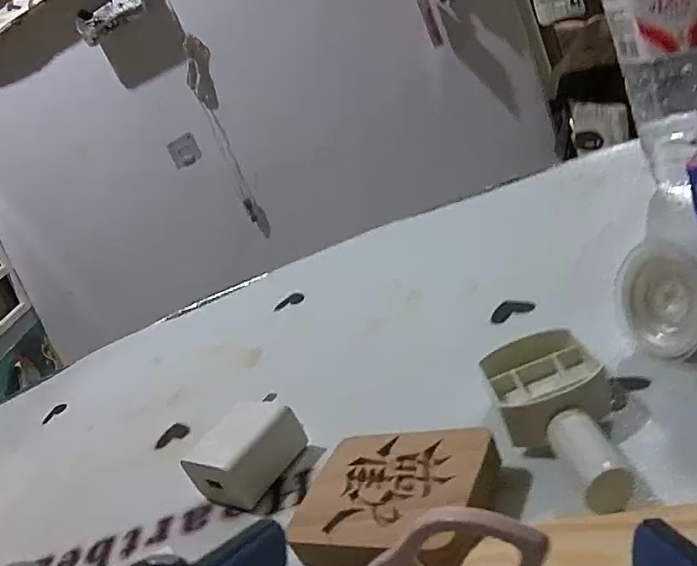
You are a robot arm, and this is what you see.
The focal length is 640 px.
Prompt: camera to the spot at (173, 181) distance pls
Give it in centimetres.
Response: 120.8 cm

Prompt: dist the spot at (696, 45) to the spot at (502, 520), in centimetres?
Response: 38.6 cm

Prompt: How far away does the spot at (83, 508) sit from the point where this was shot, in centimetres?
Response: 37.3 cm

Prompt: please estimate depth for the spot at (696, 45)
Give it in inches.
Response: 14.7 in

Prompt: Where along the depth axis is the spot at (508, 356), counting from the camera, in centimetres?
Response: 29.3 cm

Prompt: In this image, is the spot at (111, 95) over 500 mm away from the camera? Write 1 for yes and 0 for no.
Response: 1

